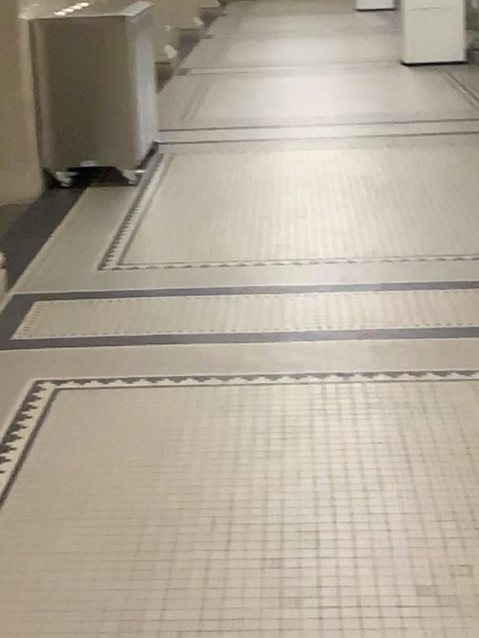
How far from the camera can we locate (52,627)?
114 inches

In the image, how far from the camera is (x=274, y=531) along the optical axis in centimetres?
327

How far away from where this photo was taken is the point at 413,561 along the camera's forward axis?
3.10 metres

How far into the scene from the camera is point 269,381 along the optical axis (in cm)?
429

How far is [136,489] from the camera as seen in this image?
11.6 feet
